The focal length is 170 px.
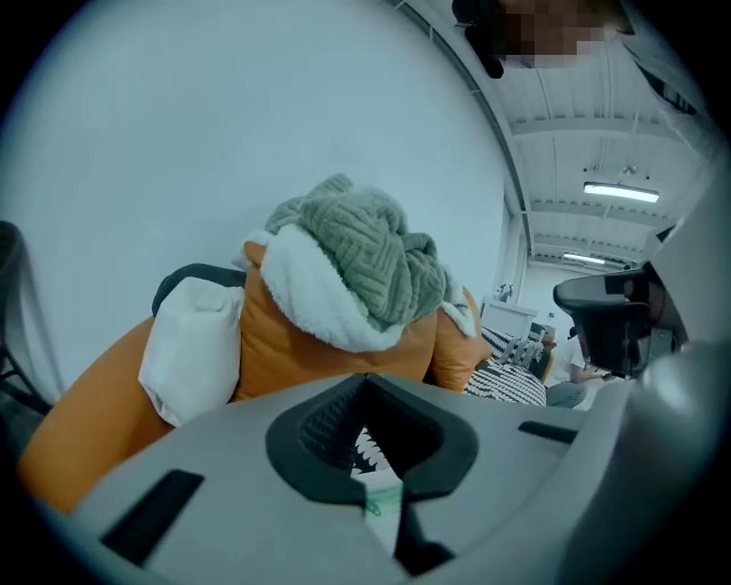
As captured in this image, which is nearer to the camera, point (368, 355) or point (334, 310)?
point (334, 310)

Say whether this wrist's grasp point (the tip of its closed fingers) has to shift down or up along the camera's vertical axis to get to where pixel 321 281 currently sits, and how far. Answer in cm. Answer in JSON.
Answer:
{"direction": "up", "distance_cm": 6.3}

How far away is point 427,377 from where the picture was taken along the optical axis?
23.01 inches

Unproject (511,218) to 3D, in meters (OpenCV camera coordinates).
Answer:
(2.913, -1.384, 2.681)

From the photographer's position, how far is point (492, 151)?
1.32 m

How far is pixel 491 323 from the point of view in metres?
1.43

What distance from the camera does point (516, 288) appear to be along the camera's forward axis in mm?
3530

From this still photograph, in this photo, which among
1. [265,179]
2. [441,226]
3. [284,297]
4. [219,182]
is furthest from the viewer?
[441,226]

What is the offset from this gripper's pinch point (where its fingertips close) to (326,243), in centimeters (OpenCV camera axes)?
(-6.2, -11.9, 13.5)

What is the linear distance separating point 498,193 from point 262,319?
2.32 m

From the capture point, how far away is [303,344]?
0.26 meters

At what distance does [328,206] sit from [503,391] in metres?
0.96

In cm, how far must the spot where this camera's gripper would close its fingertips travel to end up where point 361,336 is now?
13.2

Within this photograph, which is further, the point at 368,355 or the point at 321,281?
the point at 368,355

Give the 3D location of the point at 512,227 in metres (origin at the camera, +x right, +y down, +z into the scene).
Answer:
(2.914, -1.195, 2.687)

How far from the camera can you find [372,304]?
291 mm

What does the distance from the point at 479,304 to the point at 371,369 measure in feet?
5.06

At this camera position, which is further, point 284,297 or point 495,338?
point 495,338

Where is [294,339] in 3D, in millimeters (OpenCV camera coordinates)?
(-106, 78, 250)

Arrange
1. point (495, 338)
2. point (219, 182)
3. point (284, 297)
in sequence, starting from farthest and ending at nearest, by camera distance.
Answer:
point (495, 338)
point (219, 182)
point (284, 297)

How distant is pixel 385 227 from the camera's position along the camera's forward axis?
284 mm

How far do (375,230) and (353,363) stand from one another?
0.770 ft

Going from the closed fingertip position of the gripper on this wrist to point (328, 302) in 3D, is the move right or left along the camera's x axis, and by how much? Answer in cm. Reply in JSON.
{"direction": "left", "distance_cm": 5.5}

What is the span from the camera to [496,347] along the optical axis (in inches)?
39.74

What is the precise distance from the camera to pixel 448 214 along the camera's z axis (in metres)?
0.86

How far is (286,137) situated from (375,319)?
52.6cm

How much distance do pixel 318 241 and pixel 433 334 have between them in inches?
15.95
